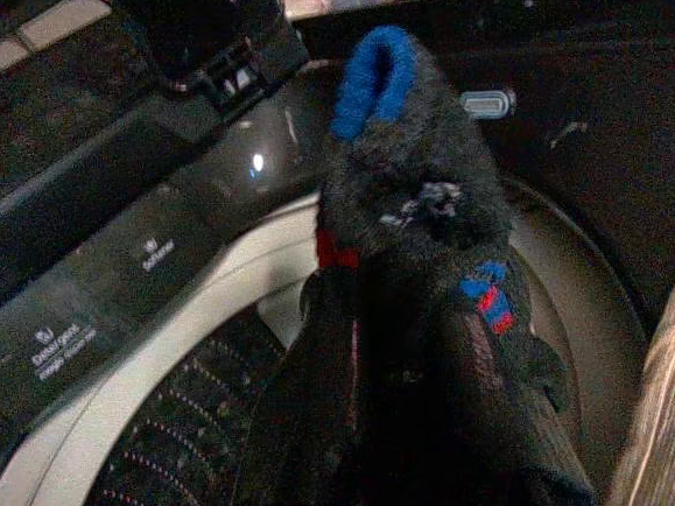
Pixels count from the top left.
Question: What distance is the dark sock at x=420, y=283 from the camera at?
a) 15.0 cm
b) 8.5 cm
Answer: b

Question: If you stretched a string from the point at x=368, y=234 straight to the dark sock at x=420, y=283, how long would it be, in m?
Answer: 0.015 m.

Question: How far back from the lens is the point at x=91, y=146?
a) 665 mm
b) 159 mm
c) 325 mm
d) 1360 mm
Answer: c

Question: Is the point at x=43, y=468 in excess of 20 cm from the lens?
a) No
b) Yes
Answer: b

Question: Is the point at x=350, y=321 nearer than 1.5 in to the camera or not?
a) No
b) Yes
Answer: a

